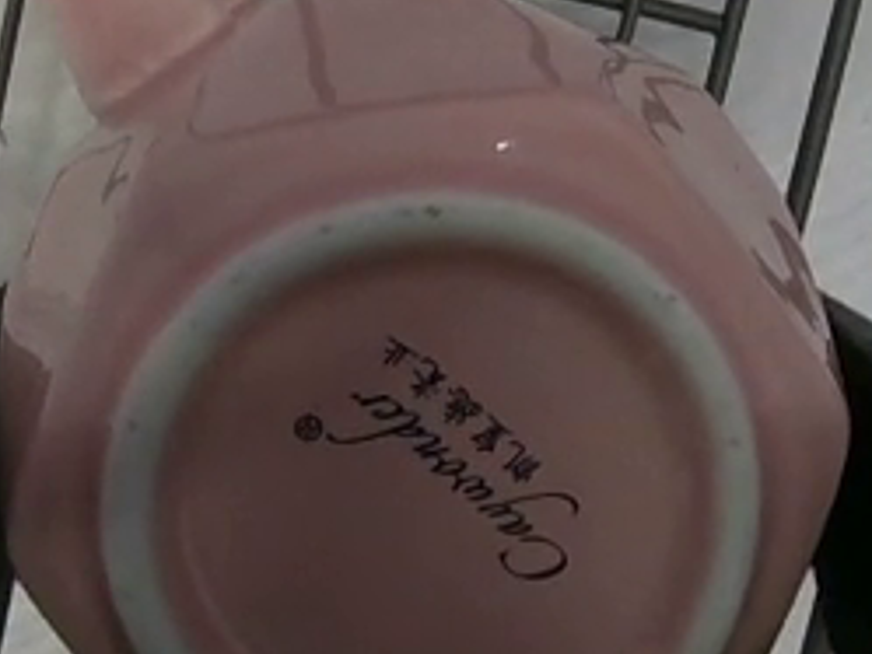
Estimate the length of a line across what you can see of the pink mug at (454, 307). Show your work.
Physical span ~ 6.5 cm
Edge pixels: (5, 327), (816, 291)
Span in pixels = sqrt((816 - 5)**2 + (327 - 291)**2) = 812 px
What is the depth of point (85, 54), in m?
0.133
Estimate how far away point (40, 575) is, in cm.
9.9
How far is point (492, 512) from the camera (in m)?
0.099
